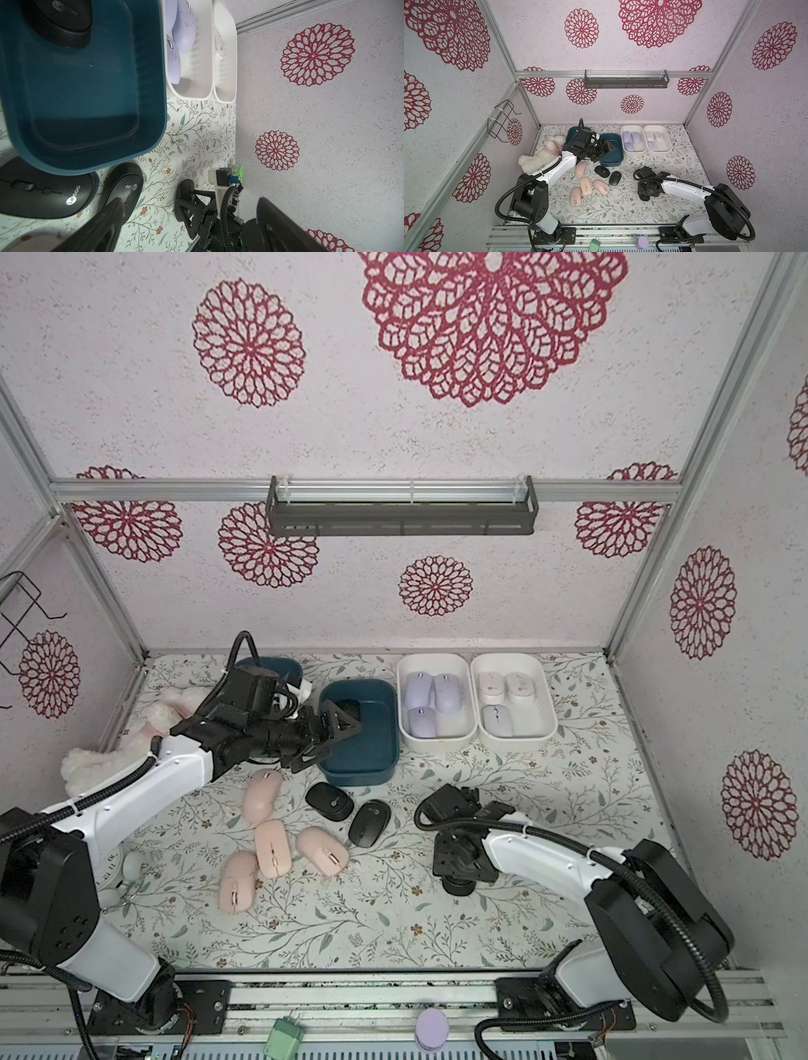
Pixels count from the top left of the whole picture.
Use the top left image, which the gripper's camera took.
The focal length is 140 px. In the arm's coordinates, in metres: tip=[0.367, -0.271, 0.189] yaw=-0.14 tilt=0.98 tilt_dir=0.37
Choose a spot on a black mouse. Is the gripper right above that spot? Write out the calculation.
Black mouse: pixel (58, 22)
Going straight down, the gripper lands at: (111, 167)
Error right in the picture ≈ -0.037 m
Error up in the picture ≈ 0.152 m
Picture right, in the arm's axes = (cos(yaw), sin(yaw)) = (cos(-0.14), sin(-0.14)) = (0.990, -0.140)
Picture up, in the arm's axes = (-sin(yaw), cos(yaw)) = (0.140, 0.990)
Move = error right × picture right + error up × picture up = -0.037 × (0.990, -0.140) + 0.152 × (0.140, 0.990) = (-0.015, 0.156) m
New position = tip + move = (0.367, -0.271) + (-0.015, 0.156) = (0.352, -0.115) m
Length of the move = √((-0.015)² + 0.156²) = 0.157 m
Lined up (within 0.02 m)? 0.157 ≥ 0.02, so no
